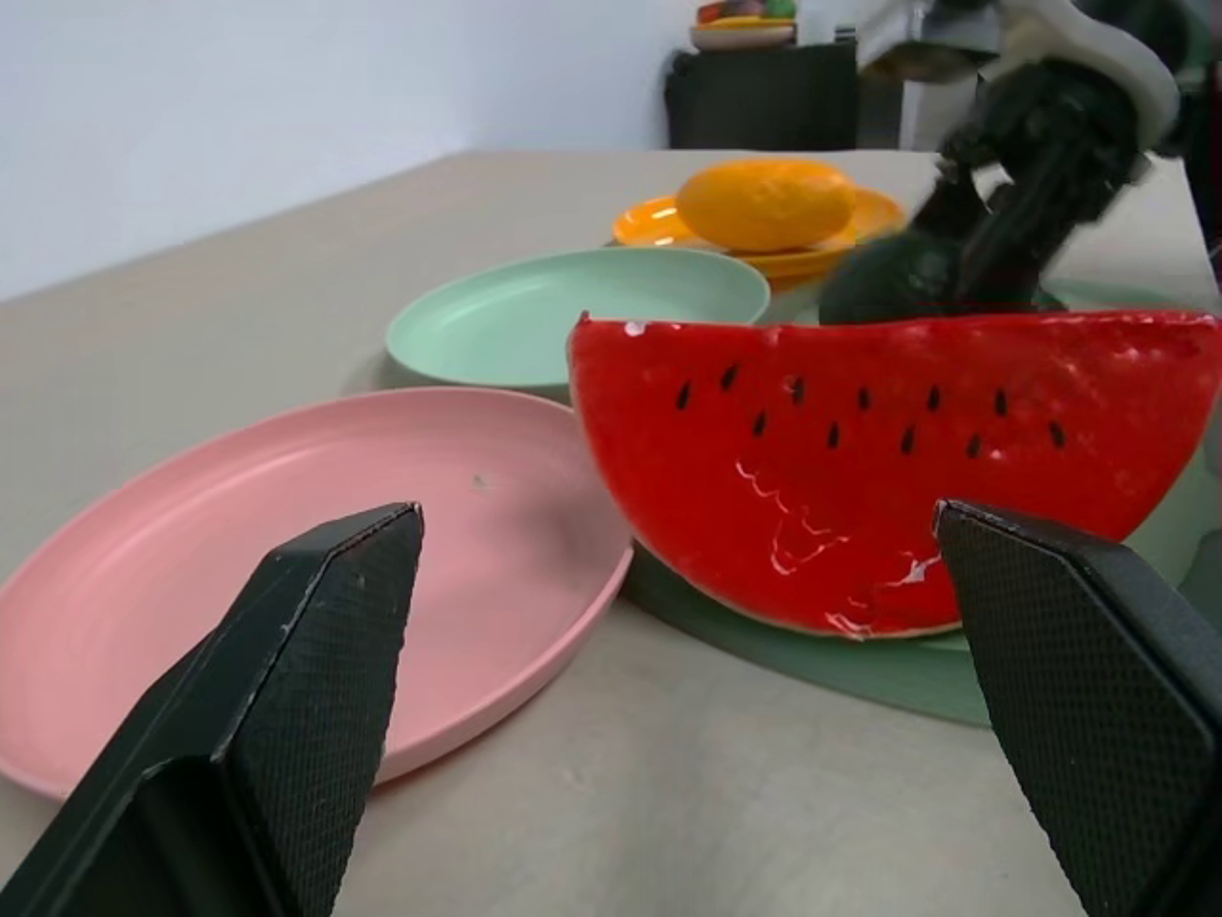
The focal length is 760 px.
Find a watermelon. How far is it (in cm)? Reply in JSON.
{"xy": [879, 480], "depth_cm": 19.1}
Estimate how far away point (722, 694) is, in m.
0.193
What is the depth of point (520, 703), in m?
0.191
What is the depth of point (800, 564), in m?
0.197
